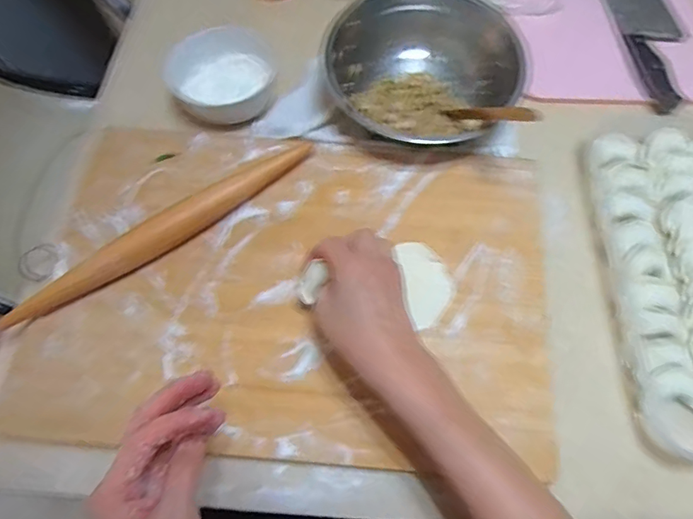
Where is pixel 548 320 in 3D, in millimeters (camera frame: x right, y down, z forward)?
(184, 56, 419)

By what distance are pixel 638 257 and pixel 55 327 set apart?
543mm

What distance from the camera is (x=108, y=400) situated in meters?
0.411

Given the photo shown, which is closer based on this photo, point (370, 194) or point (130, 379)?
point (130, 379)

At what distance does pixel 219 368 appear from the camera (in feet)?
1.374

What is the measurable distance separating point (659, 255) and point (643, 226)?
0.032m

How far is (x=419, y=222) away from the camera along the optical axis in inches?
18.46

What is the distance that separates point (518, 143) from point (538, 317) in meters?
0.205

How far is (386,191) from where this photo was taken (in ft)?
1.575

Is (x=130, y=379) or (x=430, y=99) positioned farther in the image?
(x=430, y=99)

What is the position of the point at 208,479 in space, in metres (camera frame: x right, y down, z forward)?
(-0.112, 0.179, 0.393)

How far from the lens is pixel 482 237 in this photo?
0.463 m

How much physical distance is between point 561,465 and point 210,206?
0.389 m

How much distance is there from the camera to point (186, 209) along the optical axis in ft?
1.513

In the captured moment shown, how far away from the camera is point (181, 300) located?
44.4cm

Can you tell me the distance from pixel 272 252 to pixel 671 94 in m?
0.474

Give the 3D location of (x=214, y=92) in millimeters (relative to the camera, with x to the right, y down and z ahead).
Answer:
(-151, -192, 557)

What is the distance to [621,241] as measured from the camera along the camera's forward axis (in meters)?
0.446

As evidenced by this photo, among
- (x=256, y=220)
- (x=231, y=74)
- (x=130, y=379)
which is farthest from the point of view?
(x=231, y=74)

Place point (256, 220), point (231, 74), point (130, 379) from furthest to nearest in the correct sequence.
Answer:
point (231, 74), point (256, 220), point (130, 379)

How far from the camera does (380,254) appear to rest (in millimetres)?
376

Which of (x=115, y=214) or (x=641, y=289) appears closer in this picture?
(x=641, y=289)

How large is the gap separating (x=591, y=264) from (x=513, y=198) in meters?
0.100
